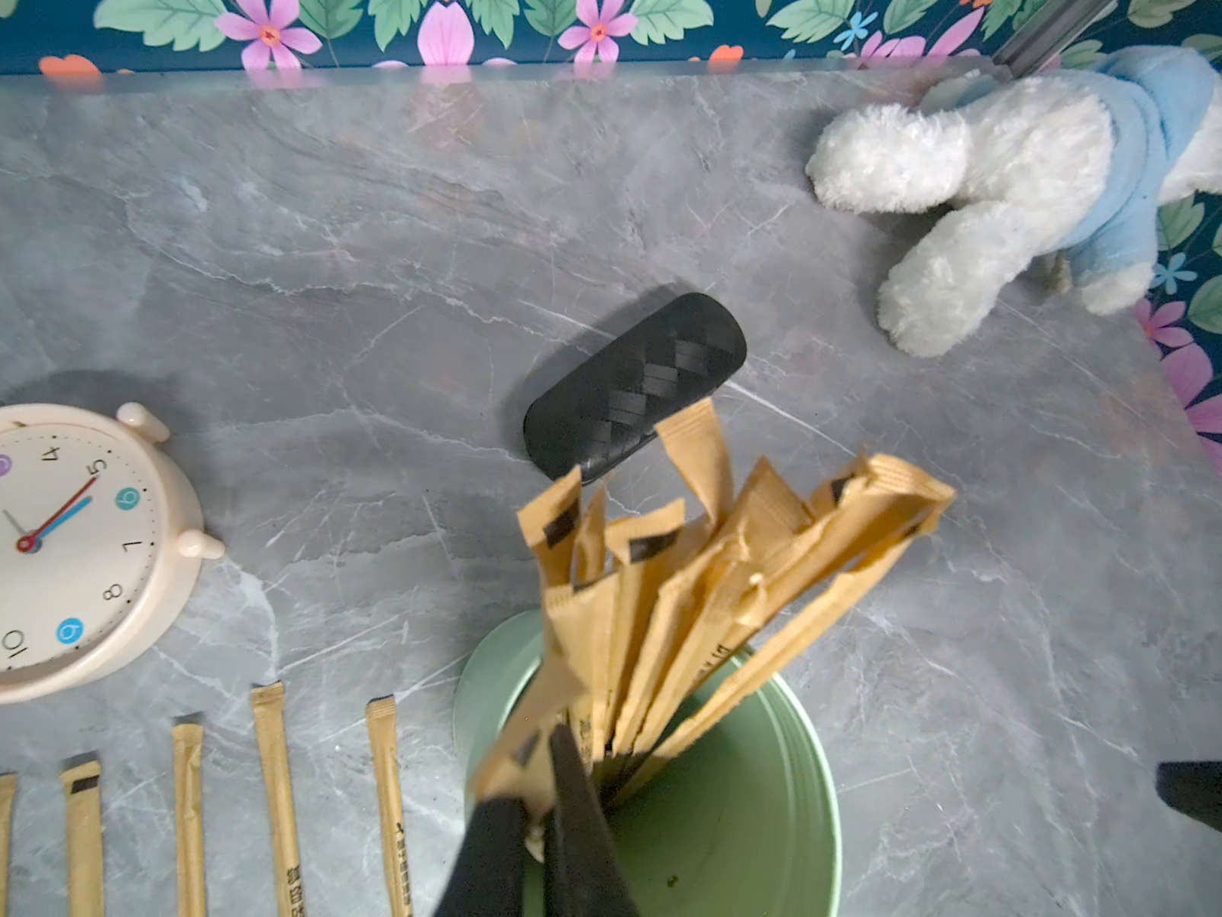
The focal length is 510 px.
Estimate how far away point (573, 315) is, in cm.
35.0
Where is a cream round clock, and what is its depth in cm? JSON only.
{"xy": [19, 548], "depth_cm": 22.9}
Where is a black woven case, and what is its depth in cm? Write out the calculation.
Position in the image: (633, 388)
Opposite edges: (534, 464), (730, 313)
Size in the image = √((730 - 534)² + (464 - 313)²) = 247 px
True size ≈ 15.8 cm
Depth = focal length · true size / size in the image = 510 · 15.8 / 247 = 32.6 cm
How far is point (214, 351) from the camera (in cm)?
29.9
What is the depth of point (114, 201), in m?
0.31
